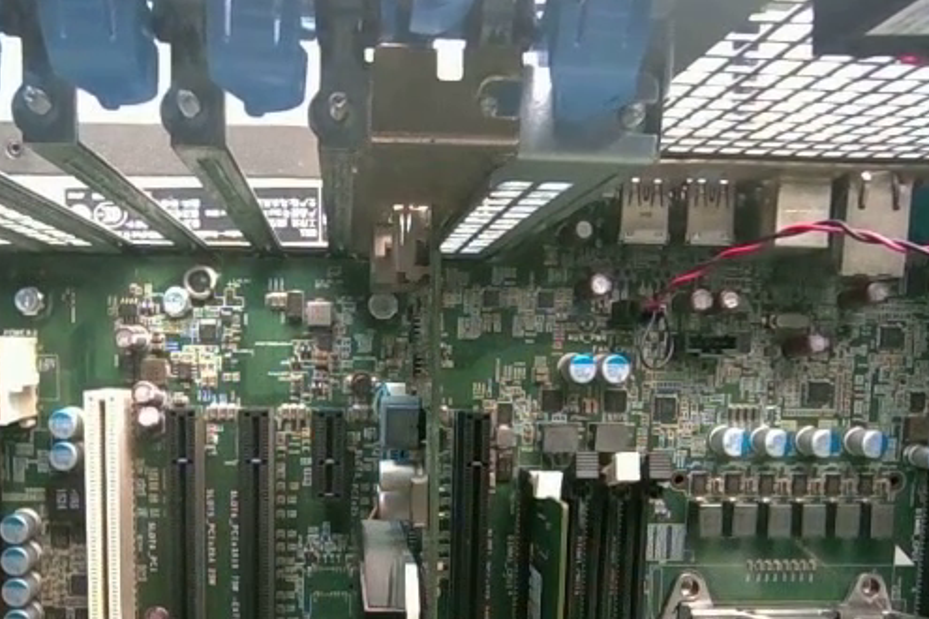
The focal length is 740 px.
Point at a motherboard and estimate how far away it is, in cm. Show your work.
Position in the image: (657, 507)
Opposite edges: (11, 563), (926, 497)
Span in the image = sqrt((926 - 11)**2 + (563 - 497)**2) = 917 px
Real span ~ 27.0 cm
Distance = focal length * real span / span in the image = 740 * 27.0 / 917 = 21.8 cm
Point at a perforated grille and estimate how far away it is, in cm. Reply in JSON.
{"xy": [759, 98], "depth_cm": 13.5}
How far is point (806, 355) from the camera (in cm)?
20.8
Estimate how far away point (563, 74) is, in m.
0.09
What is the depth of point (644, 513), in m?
0.21
